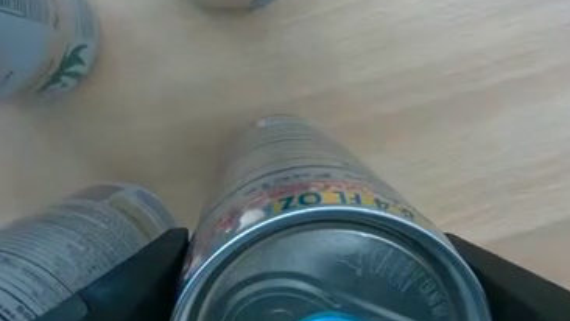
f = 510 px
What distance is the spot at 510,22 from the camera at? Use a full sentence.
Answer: Measured from the camera, the spot at 510,22 is 20.7 centimeters away.
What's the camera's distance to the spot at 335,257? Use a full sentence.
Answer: The spot at 335,257 lies at roughly 8.4 centimeters from the camera.
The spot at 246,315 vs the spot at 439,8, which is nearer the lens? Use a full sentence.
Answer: Between the spot at 246,315 and the spot at 439,8, the one closer to the camera is the spot at 246,315.
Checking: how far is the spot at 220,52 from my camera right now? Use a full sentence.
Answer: The distance from the camera to the spot at 220,52 is 21.0 centimeters.
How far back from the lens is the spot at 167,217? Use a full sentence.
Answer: The depth of the spot at 167,217 is 20.6 centimeters.
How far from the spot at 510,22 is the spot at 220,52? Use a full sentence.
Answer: The segment joining the spot at 220,52 and the spot at 510,22 has a length of 11.9 centimeters.
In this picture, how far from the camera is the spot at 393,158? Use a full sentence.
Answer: From the lens, the spot at 393,158 is about 21.4 centimeters away.
